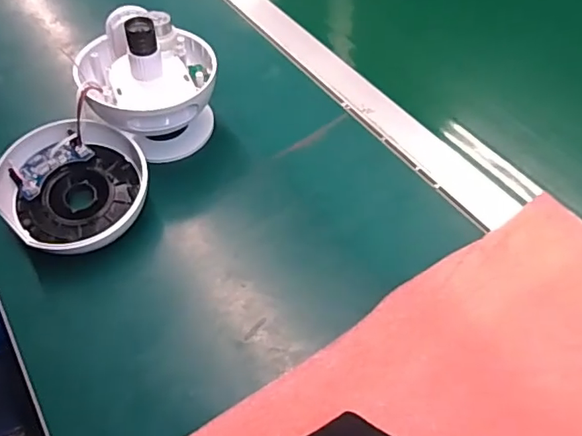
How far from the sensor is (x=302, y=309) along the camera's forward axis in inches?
15.64

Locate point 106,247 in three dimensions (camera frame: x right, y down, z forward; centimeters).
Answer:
(-14.8, 2.4, 42.1)

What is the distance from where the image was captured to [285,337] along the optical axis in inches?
15.05

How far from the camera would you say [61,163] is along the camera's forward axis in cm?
44.2

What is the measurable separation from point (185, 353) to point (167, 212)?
0.426ft

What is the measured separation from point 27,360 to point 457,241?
331 mm

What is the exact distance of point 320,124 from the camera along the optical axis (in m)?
0.507

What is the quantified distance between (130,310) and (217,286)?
6.5 centimetres

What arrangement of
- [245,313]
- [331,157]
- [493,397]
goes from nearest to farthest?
1. [493,397]
2. [245,313]
3. [331,157]

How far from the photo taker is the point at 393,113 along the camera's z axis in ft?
1.675

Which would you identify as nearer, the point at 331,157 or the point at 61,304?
the point at 61,304

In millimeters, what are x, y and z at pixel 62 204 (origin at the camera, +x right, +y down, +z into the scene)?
(-191, -12, 436)

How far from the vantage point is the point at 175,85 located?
1.461ft

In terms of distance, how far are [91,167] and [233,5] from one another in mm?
285

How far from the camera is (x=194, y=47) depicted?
486 millimetres

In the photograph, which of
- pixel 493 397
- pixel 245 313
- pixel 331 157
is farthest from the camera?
pixel 331 157

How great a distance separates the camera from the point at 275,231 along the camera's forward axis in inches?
17.26

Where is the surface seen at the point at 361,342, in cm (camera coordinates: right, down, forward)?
(4.9, 8.6, 35.8)

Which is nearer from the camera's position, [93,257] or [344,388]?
[344,388]

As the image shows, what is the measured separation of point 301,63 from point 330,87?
50mm

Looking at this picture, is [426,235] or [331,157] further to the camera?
[331,157]

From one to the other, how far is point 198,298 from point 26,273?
0.467 feet

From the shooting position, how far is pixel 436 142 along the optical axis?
48.4 centimetres
